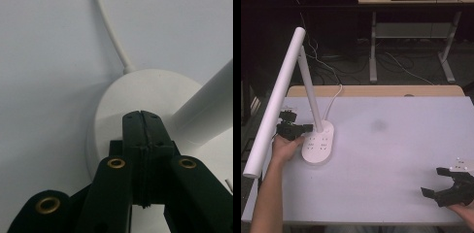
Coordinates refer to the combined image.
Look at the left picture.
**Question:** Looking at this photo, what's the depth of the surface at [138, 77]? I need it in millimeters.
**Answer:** 139 mm, roughly.

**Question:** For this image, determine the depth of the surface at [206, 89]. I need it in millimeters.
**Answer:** That's 89 mm.

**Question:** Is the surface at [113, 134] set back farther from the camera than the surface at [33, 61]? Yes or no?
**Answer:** no

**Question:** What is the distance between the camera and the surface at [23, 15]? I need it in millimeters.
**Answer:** Somewhere near 176 mm.

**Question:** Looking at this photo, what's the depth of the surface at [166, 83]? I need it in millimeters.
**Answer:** It's 143 mm away.

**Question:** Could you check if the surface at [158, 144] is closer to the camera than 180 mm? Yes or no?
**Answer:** yes

